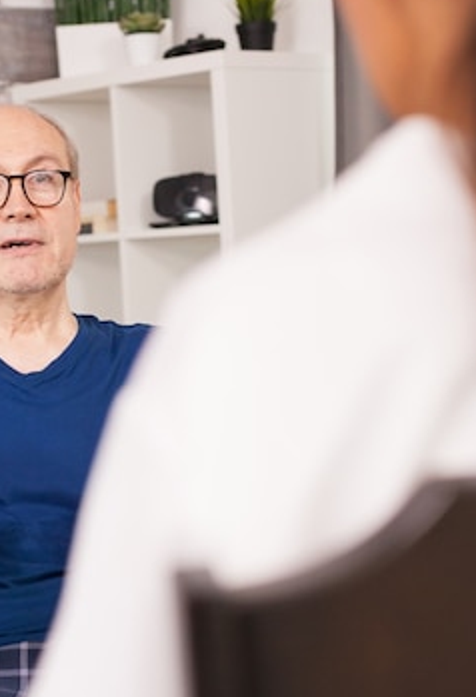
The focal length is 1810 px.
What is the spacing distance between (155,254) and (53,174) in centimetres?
168

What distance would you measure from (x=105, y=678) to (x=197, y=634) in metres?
0.10

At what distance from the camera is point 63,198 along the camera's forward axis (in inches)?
96.6

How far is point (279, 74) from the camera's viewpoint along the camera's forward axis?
12.7 feet

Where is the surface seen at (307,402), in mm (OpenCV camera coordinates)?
(28, 22, 723)

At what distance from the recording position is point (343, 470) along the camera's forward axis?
73 centimetres

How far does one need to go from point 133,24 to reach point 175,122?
9.8 inches

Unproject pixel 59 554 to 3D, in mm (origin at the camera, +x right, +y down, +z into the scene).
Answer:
(-215, 247, 2156)

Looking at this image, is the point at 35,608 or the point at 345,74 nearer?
the point at 35,608

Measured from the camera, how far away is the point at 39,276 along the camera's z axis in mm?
2343

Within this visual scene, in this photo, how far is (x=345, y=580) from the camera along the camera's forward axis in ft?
2.22

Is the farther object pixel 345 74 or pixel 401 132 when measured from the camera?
pixel 345 74

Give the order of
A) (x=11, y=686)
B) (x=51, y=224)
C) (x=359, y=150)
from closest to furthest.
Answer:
(x=11, y=686), (x=51, y=224), (x=359, y=150)

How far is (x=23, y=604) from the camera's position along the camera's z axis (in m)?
2.10

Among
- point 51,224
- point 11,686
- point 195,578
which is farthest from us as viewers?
point 51,224

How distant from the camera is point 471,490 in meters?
0.69

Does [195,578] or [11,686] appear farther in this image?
[11,686]

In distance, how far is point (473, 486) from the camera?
69 centimetres

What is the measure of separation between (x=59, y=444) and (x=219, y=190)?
1.67 meters

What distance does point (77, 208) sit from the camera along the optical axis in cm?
247

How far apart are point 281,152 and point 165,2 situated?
59 cm

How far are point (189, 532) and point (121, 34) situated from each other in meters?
3.61

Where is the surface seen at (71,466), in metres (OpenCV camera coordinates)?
(-0.20, 0.14, 2.19)
